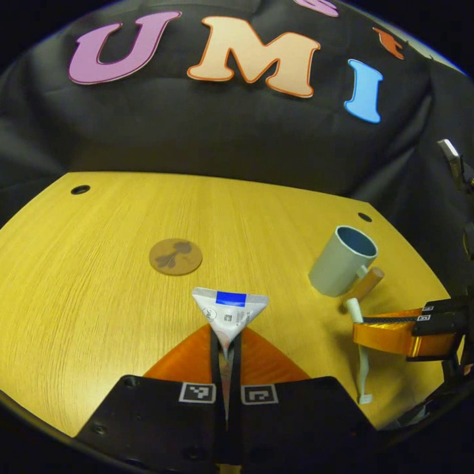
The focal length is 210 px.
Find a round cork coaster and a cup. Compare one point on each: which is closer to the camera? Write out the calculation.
Round cork coaster: at (175, 257), depth ≈ 31.0 cm
Cup: at (351, 251), depth ≈ 23.7 cm
Compare the depths: 23.7 < 31.0
Answer: cup
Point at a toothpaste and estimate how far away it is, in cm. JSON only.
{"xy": [231, 310], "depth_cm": 12.4}
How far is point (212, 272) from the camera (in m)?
0.300
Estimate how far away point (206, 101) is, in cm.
40.1
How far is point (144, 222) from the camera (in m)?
0.368
